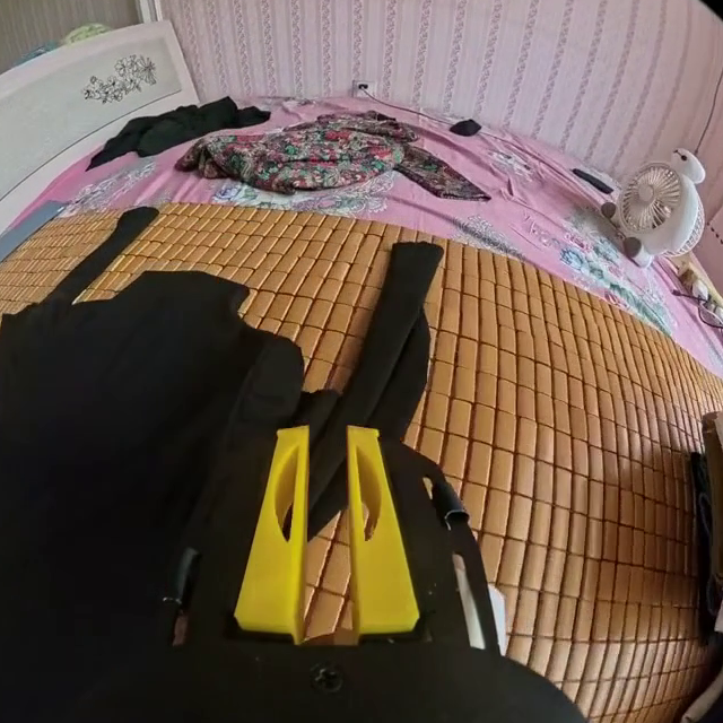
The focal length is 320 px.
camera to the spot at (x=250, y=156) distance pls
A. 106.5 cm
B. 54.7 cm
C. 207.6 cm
B.
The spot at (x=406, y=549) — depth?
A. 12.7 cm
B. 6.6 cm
B.
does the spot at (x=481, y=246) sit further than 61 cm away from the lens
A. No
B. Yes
A.
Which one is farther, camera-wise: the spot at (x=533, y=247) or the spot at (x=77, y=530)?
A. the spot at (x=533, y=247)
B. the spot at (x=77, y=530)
A.
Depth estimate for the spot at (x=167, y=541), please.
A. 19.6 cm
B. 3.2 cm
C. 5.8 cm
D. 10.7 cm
A.
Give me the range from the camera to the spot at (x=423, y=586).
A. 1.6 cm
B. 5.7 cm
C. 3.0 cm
B.
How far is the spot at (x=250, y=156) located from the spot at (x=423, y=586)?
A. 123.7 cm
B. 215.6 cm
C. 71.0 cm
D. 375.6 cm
C.
